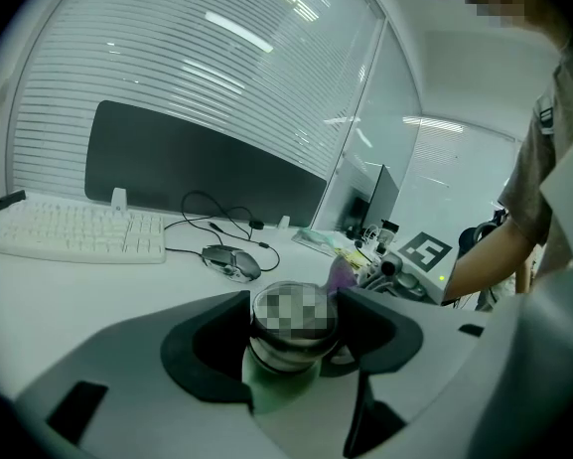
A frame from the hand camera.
**Question:** which one is more distant point (367, 189) or point (304, 148)
**Answer:** Point (367, 189)

**Question:** What is the distance between the camera and the drink container near (287, 353)?
**Answer:** ~63 mm

**Question:** Tell me the distance between the camera and point (260, 140).
**Answer:** ~453 mm

**Question:** how far away is the drink container near (287, 353) from point (367, 189)
**Answer:** ~1156 mm

